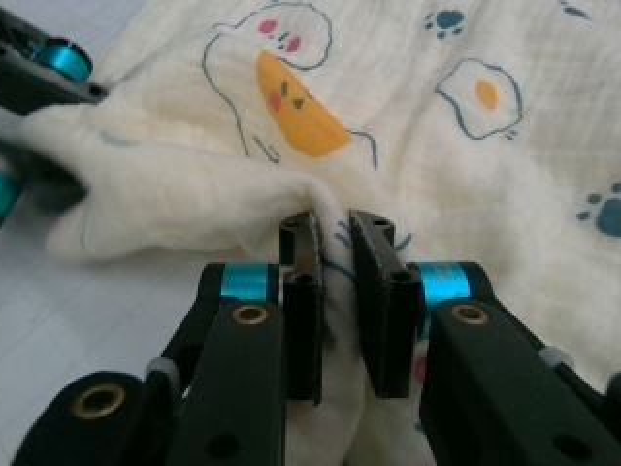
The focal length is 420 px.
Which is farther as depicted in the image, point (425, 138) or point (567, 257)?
point (425, 138)

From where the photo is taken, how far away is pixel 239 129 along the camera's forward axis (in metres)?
0.115

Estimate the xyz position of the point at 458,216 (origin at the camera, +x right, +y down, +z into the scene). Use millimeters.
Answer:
(42, -5, 123)

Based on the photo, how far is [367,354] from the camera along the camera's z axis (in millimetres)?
84

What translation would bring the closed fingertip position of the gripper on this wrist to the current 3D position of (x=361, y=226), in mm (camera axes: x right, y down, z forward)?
(8, -8, -21)

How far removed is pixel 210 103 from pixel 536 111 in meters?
0.104

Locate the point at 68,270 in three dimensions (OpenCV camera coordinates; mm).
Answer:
(-77, 12, 130)

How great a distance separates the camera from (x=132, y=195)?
0.095 meters

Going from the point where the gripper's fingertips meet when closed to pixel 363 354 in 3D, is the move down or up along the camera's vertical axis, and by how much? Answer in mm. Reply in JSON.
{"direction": "down", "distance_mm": 18}

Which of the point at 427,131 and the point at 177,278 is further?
the point at 427,131

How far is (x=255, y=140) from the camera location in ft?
0.370

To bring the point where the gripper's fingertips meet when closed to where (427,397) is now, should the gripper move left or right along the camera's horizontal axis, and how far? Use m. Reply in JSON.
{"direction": "right", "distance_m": 0.017}

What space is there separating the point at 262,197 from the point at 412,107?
0.078 metres

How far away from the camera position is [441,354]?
68 millimetres

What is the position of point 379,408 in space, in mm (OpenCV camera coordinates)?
(14, 35, 84)

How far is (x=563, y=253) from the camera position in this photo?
113 mm

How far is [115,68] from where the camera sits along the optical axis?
0.177m

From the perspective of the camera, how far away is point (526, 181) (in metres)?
0.126

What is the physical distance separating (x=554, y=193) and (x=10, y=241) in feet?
0.570

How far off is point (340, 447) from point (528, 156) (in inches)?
3.99

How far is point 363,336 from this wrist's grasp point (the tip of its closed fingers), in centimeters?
3.1

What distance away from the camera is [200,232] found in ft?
0.325

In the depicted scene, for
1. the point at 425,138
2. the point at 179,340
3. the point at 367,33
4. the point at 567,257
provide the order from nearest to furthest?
the point at 179,340 < the point at 567,257 < the point at 425,138 < the point at 367,33

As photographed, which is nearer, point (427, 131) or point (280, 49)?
point (427, 131)

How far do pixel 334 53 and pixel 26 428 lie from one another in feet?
0.530

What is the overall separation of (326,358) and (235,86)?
7.5cm

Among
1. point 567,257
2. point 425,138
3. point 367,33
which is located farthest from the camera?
point 367,33
